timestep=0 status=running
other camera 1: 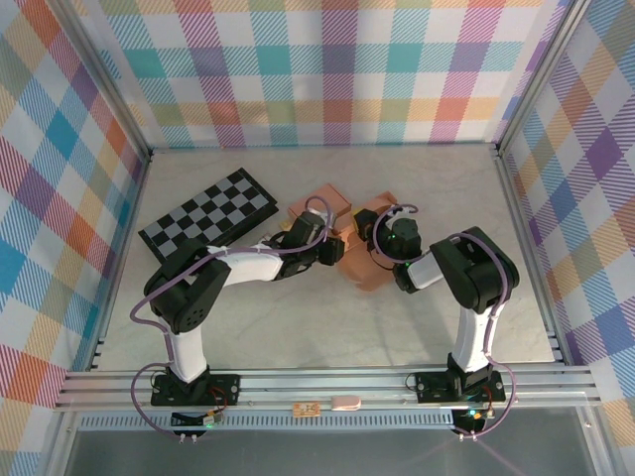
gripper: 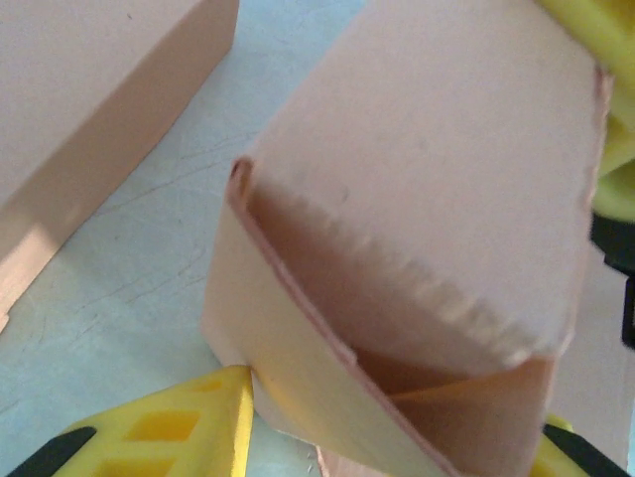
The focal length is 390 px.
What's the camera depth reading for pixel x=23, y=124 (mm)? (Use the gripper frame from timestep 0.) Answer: 91mm
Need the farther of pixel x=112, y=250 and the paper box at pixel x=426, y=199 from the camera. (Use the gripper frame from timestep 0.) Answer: Pixel x=112, y=250
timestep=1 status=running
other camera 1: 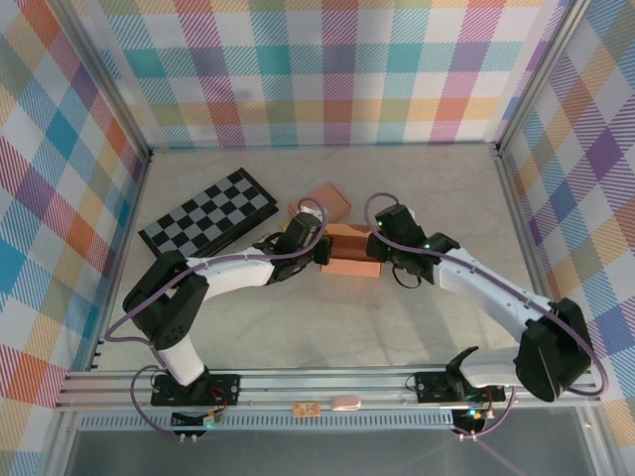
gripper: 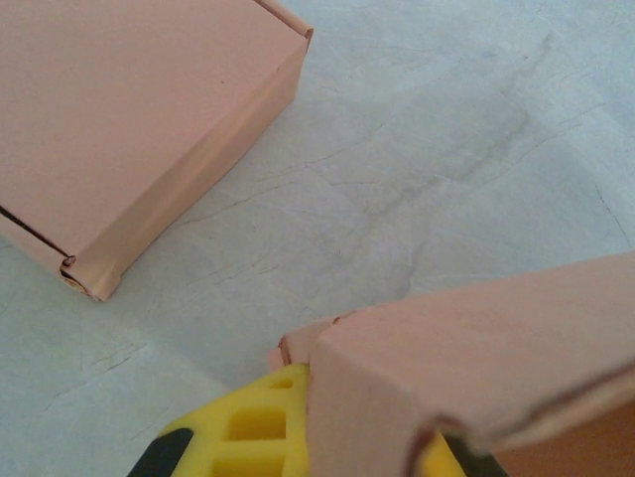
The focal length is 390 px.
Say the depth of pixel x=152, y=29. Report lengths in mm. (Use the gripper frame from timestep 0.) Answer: 111mm
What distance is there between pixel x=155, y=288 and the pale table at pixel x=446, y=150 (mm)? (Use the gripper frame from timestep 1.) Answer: 182mm
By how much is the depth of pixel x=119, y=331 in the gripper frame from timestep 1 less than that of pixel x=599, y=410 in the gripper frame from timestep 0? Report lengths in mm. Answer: 25mm
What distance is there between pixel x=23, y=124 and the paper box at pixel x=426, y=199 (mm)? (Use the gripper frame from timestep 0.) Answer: 96mm
